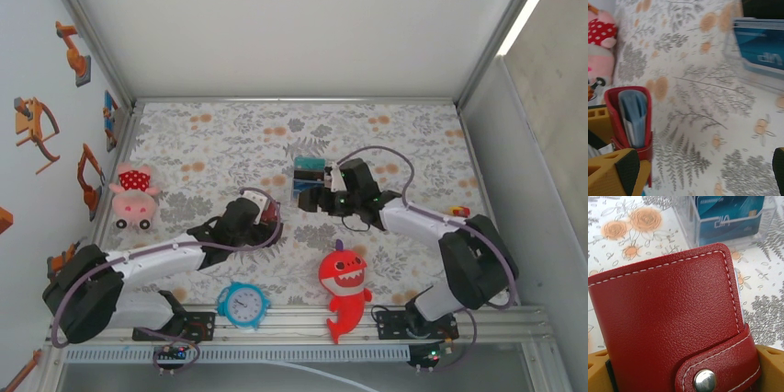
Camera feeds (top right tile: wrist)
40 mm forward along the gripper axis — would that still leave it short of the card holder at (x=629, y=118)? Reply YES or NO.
YES
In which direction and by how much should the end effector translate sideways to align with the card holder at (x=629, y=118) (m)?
0.069 m left
